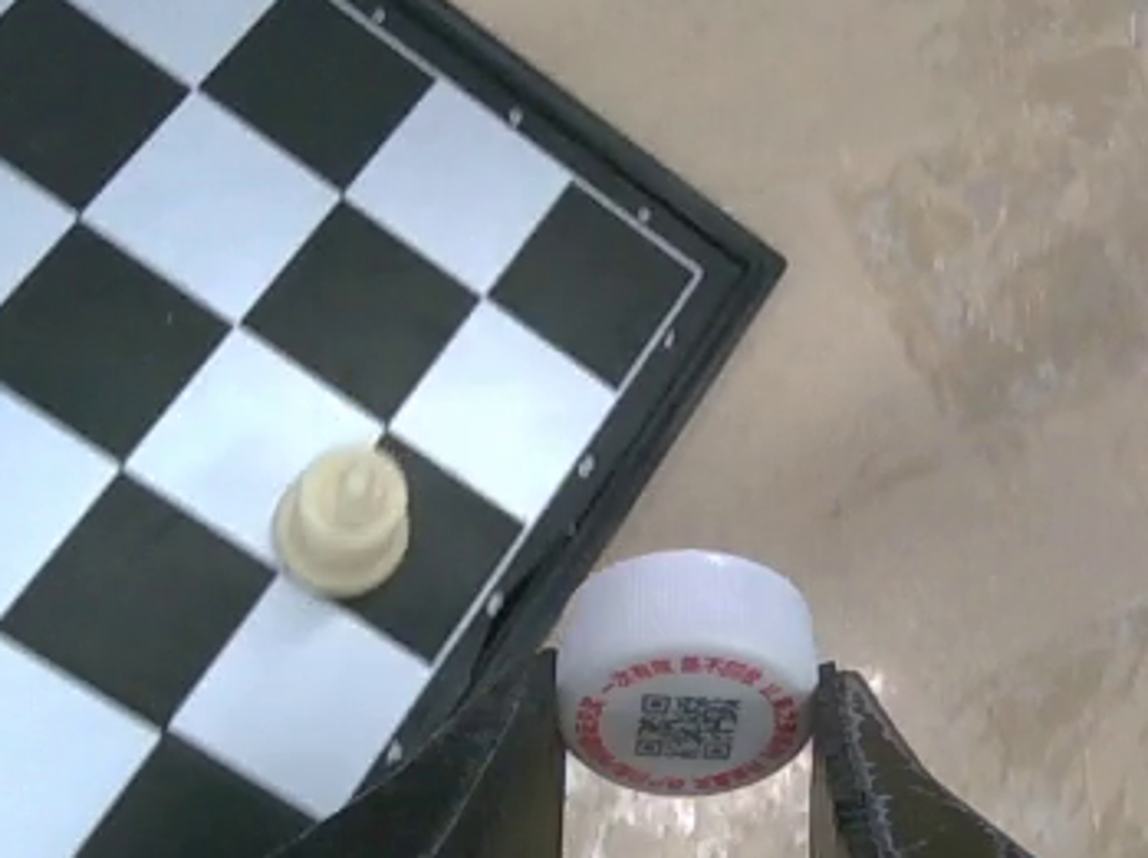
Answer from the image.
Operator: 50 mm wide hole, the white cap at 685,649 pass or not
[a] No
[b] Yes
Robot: b
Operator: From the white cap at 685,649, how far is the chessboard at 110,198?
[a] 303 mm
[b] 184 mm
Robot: b
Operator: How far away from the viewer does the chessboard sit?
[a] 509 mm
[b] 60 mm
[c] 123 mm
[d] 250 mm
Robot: d
